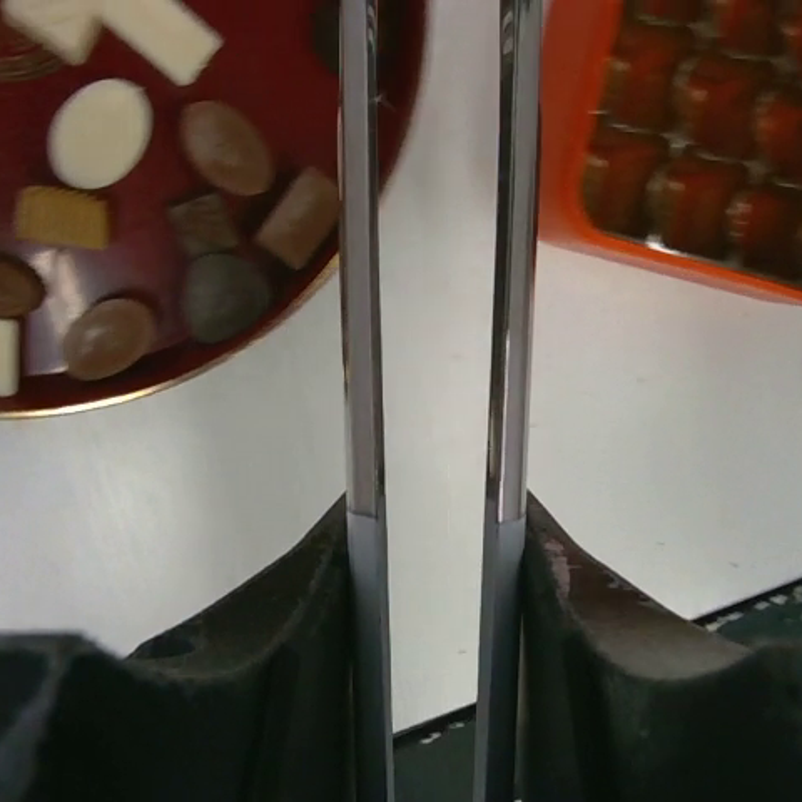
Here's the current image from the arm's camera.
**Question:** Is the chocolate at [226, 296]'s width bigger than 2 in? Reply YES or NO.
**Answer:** NO

